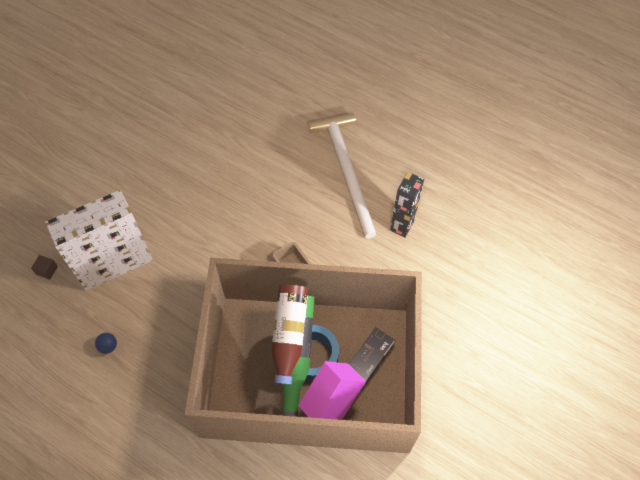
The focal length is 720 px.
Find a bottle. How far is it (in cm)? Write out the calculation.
Pixel: (288, 330)
Endpoints: (283, 382), (293, 285)
Apparent span = √((293 − 283)² + (382 − 285)²) = 98 px
Physical span ≈ 17.4 cm
Depth = focal length × physical span ÷ apparent span = 720 × 17.4 ÷ 98 = 127.8 cm
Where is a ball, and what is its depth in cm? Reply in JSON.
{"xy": [105, 343], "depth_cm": 141.0}
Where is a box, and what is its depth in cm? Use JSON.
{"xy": [406, 204], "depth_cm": 145.5}
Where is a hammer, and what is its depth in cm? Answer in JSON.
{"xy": [346, 165], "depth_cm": 162.9}
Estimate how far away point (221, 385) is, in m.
1.409
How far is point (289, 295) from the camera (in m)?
1.287
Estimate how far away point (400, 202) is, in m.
1.460
